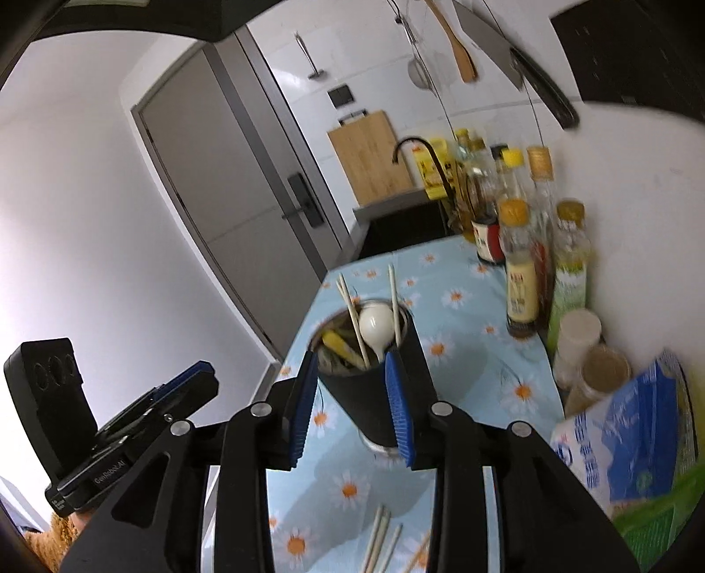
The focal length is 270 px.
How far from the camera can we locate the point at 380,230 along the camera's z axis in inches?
43.87

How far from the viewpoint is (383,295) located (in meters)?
0.593

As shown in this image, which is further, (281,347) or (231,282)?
(281,347)

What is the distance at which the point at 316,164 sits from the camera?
1.101m

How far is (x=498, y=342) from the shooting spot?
354mm

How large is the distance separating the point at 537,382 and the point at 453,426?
301mm

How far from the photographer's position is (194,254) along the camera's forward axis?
4.964 feet

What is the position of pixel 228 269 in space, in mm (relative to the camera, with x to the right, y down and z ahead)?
(-745, -142, 1552)

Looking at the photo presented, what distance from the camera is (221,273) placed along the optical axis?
158.1 cm

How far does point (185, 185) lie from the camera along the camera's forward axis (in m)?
1.262

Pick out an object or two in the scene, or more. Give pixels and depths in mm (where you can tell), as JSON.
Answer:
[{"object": "blue bag", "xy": [629, 437]}, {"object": "cup", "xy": [374, 397], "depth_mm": 225}, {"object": "yellow-handled utensil", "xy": [337, 346], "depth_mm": 283}]

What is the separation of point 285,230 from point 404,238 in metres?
0.611

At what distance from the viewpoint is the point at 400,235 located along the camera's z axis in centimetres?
111.0

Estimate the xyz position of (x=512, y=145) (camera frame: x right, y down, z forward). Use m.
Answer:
(0.292, -0.263, 0.367)

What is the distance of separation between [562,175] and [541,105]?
9.3 centimetres

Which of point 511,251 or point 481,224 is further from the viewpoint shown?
point 481,224

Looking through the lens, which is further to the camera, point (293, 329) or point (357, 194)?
point (293, 329)

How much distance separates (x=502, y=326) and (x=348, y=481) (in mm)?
317
